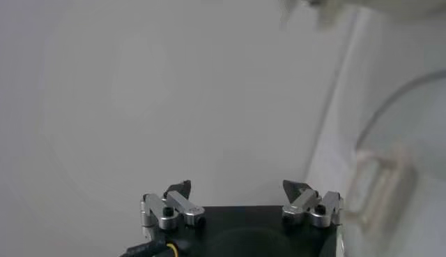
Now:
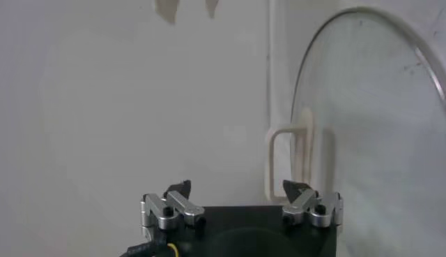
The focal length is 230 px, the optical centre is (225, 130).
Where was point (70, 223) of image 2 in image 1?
[114, 169]
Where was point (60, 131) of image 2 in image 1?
[131, 87]
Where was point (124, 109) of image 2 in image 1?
[192, 84]
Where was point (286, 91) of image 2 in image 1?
[359, 118]
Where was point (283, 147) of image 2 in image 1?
[337, 166]
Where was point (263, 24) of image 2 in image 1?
[349, 43]
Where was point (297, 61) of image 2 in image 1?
[388, 97]
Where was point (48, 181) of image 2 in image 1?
[107, 127]
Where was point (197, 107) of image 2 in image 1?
[259, 103]
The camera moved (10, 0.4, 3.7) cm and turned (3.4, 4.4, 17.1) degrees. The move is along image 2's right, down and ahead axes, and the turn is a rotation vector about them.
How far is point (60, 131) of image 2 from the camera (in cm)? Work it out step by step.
In image 1: (131, 87)
Lens distortion: small
Without the rotation = (131, 87) rotated by (-3.4, -4.4, -17.1) degrees = (104, 132)
Shift in x = 104 − 60 = 44 px
Pixels from centre = 104 − 225 = -121 px
Depth = (focal length × move right − pixels from centre × move ahead) ÷ shift = (230 × 10 − (-121) × 3.7) ÷ 44 = (2300 − (-447.7)) ÷ 44 = 2747.7 ÷ 44 = 62.4 cm
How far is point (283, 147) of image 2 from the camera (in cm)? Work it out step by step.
In image 1: (337, 166)
Lens distortion: small
Without the rotation = (337, 166) rotated by (-3.4, -4.4, -17.1) degrees = (324, 147)
Shift in x = 324 − 283 = 41 px
Pixels from centre = 324 − 225 = 99 px
Depth = (focal length × move right − pixels from centre × move ahead) ÷ shift = (230 × 10 − 99 × 3.7) ÷ 41 = (2300 − 366.3) ÷ 41 = 1933.7 ÷ 41 = 47.2 cm
